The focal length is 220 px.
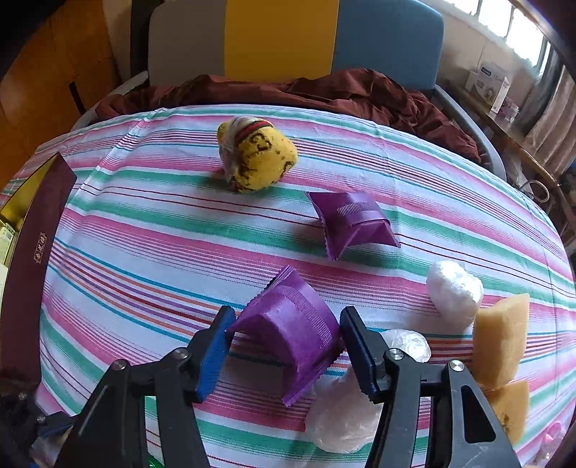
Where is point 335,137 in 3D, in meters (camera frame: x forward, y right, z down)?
(0.221, 0.055, -0.128)

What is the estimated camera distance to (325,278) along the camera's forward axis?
0.145m

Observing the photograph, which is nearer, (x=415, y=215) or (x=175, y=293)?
(x=175, y=293)

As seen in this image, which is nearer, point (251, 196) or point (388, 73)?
point (251, 196)

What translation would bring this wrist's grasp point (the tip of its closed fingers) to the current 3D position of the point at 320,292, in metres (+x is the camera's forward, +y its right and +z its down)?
(0.011, 0.021, -0.010)

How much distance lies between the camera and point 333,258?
0.135 metres

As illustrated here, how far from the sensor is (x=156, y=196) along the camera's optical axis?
0.562 feet

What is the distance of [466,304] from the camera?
10.6 centimetres

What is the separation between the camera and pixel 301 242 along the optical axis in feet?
0.513

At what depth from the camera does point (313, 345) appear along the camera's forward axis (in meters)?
0.093

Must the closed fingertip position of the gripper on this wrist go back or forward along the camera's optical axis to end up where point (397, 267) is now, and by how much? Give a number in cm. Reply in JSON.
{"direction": "forward", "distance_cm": 2.1}

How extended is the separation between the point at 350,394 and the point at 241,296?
87mm

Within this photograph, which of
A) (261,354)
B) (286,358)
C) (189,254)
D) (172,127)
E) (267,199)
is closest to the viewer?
(286,358)

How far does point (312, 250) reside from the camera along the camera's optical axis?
154mm

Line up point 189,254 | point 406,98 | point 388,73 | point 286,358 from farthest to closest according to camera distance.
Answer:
1. point 388,73
2. point 406,98
3. point 189,254
4. point 286,358

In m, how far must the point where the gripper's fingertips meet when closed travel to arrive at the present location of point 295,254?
0.042

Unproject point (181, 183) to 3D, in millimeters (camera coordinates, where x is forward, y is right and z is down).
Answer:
(179, -96, -63)

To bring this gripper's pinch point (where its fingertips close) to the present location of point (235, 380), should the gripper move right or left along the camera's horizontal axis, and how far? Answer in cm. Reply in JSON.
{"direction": "left", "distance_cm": 3.1}

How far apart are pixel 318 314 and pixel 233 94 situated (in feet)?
1.051

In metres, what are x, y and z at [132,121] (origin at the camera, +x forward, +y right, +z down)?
(0.251, -0.256, -0.216)

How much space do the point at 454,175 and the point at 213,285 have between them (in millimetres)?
298

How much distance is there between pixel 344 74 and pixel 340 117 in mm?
187

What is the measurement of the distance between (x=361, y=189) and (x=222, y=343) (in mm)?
165

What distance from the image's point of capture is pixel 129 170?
0.620ft

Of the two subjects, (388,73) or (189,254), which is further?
(388,73)

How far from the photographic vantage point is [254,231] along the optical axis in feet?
0.521

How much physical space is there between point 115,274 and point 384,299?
7.94 inches
